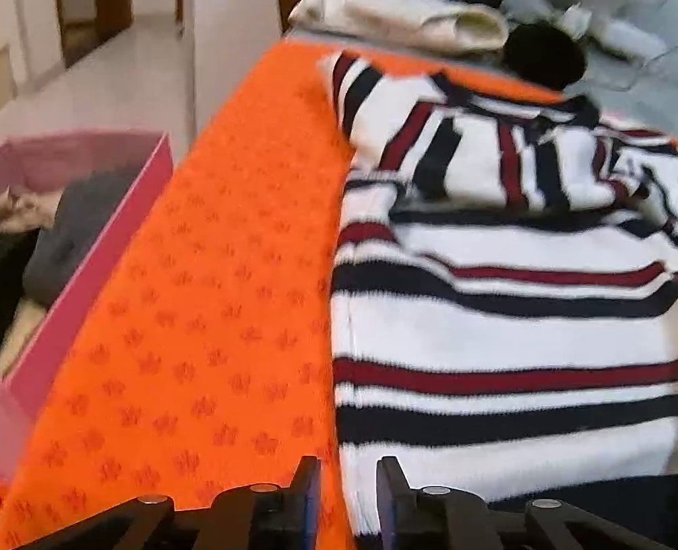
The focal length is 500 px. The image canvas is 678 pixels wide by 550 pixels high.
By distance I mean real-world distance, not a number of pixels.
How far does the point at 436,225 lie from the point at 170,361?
181 millimetres

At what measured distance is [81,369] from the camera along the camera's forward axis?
220 millimetres

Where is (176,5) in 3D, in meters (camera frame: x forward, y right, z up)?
(3.082, -1.131, 1.934)

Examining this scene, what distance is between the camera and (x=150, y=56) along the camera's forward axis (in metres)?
2.59

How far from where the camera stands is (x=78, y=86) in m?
2.29

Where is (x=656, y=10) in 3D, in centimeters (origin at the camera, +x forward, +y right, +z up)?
(76.9, 62.2, 56.2)

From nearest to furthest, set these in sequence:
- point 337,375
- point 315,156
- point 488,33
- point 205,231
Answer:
point 337,375
point 205,231
point 315,156
point 488,33

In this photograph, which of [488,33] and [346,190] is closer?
[346,190]

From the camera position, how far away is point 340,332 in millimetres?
242

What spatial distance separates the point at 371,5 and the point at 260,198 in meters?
0.41

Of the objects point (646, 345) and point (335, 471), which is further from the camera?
point (646, 345)

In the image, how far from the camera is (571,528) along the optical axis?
0.08m

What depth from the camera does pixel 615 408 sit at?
0.22 meters

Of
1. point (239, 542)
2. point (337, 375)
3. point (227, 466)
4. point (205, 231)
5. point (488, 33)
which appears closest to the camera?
point (239, 542)

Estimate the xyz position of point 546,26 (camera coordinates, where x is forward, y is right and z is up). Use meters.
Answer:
(0.591, 0.276, 0.349)

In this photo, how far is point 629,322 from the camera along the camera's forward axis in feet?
0.91

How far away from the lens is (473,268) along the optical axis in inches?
11.51

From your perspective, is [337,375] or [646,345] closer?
[337,375]

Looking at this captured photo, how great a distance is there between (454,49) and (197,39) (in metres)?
0.97

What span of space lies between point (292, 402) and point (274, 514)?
127mm

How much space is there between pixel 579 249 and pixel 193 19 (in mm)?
1305

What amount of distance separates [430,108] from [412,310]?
203mm

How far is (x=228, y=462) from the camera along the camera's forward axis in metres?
0.20
